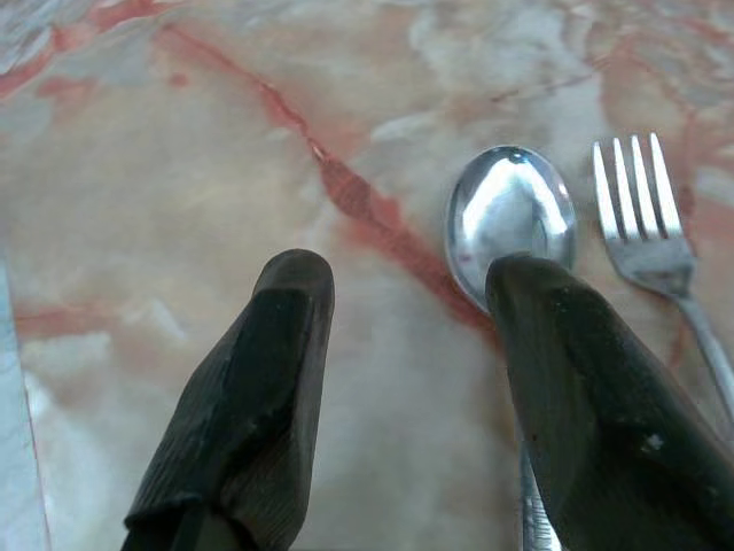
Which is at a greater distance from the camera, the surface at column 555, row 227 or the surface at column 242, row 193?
surface at column 242, row 193
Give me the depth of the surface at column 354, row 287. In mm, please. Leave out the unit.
158
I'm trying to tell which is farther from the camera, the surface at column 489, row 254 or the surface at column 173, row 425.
surface at column 489, row 254
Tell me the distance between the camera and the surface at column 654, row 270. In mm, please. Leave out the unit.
141
